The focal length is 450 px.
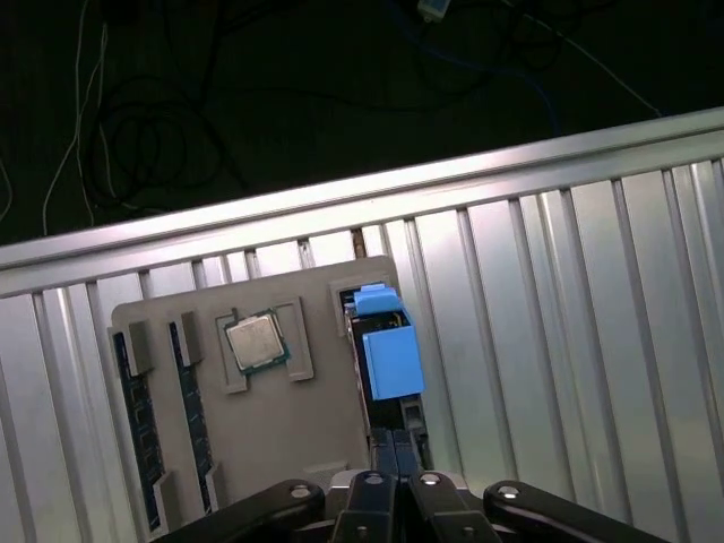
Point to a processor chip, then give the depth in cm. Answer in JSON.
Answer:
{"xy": [255, 343], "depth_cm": 30.9}

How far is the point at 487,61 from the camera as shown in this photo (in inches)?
45.27

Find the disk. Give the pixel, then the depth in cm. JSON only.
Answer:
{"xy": [385, 352], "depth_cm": 17.2}

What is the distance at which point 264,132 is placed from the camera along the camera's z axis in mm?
1138

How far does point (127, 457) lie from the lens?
1.074 ft

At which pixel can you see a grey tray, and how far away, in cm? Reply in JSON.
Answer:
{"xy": [295, 442], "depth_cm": 32.2}

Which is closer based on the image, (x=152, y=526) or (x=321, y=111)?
(x=152, y=526)

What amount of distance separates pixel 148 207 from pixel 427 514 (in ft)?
3.967

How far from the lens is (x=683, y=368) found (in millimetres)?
335

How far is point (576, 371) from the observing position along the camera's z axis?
33.4 cm

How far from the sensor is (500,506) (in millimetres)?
104

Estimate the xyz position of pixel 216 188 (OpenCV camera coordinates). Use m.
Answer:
(-0.371, -0.228, 1.141)

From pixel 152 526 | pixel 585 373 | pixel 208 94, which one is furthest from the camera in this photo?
pixel 208 94

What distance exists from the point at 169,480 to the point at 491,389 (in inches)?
9.45

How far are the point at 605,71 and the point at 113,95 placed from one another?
128.5cm

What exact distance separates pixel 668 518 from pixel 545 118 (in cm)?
104.9

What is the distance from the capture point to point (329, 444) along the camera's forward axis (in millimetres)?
323

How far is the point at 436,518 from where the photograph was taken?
0.319 feet

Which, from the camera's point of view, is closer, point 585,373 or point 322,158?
point 585,373

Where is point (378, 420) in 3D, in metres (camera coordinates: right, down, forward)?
(0.006, 0.056, 0.176)
